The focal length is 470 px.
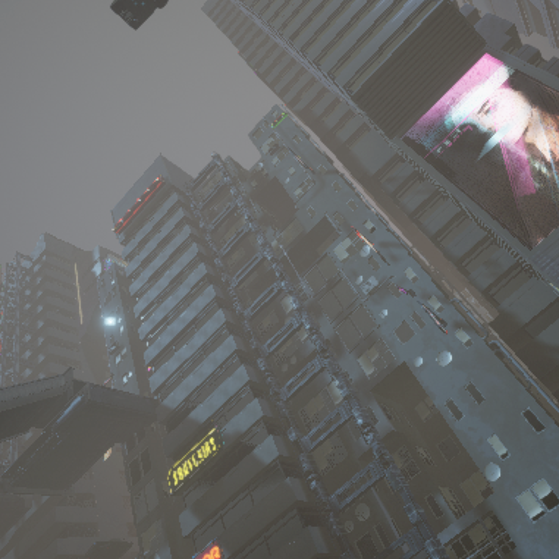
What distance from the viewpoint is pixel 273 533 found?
26629mm

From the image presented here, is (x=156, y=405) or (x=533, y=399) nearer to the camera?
(x=533, y=399)

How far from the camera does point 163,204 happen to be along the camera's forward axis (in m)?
51.1

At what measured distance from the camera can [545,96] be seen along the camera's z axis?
30450 mm

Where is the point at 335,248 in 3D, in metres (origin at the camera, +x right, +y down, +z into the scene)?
(4.49, -2.35, 36.51)

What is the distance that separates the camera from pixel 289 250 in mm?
39851

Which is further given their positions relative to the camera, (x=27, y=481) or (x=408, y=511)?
(x=27, y=481)

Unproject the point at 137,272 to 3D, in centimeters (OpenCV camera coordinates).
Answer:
(-1405, -61, 4969)

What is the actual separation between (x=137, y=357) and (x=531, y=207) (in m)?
41.7

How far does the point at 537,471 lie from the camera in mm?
21192

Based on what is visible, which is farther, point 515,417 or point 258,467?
point 258,467

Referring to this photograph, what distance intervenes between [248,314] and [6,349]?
133 feet

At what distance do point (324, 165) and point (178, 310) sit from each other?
1796 cm

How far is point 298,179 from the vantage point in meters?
42.9

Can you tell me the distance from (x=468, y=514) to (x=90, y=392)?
2672cm

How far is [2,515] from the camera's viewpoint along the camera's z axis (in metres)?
45.4

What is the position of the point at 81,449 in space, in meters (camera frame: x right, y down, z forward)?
(-15.47, 13.61, 39.04)

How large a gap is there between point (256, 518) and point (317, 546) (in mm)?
4628

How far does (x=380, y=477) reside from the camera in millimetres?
24609

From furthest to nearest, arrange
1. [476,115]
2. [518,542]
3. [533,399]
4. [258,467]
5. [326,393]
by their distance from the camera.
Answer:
[476,115] → [326,393] → [258,467] → [533,399] → [518,542]

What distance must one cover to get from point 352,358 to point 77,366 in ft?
140

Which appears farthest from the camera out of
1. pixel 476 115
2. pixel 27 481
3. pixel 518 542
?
pixel 476 115

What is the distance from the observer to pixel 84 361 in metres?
62.0
